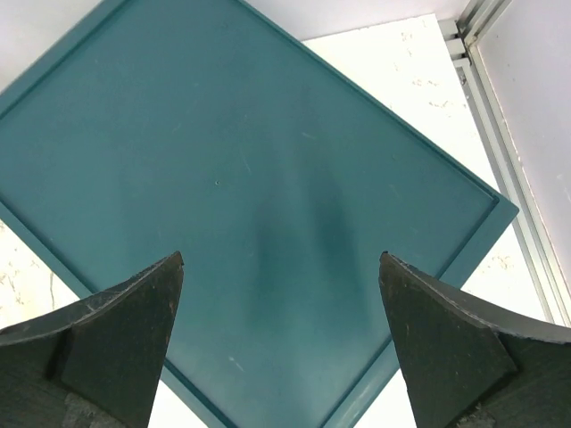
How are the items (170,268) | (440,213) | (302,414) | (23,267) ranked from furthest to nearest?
(23,267) > (440,213) > (302,414) > (170,268)

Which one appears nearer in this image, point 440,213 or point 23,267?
point 440,213

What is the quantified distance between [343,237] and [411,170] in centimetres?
6.7

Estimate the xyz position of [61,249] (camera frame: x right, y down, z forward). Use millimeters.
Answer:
(-150, 23, 233)

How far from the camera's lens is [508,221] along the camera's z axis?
0.745ft

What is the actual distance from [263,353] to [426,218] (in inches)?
5.40

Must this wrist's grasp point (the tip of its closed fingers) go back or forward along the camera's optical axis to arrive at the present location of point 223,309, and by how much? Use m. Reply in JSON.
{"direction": "forward", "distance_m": 0.074}

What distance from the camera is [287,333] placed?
21.9 cm

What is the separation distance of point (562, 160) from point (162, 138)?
0.412 m

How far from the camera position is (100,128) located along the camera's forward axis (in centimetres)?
24.8

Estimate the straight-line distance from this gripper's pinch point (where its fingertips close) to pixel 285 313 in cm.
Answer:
8.4

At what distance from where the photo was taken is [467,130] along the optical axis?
411mm

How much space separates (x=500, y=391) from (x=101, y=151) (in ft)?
0.851

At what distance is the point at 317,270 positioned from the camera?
227 mm

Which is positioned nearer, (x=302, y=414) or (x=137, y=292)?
(x=137, y=292)

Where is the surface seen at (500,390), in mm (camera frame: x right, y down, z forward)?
(42, 34, 67)

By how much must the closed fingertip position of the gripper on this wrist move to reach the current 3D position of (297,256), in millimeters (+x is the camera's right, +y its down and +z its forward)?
(11, 6, 80)

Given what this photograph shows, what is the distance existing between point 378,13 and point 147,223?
0.372 m

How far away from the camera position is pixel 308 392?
21.1 cm

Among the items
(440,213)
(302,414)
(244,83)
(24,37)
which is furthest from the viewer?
(24,37)

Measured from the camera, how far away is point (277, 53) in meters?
0.257

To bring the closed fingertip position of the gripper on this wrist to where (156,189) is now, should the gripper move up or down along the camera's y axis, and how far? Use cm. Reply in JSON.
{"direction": "up", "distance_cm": 3.8}

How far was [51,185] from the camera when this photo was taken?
0.241 metres

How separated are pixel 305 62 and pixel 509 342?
236mm

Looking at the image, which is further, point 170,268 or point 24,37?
point 24,37

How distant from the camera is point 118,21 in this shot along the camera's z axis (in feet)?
0.863

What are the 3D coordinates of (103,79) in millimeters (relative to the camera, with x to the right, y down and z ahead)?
(-133, -100, 255)
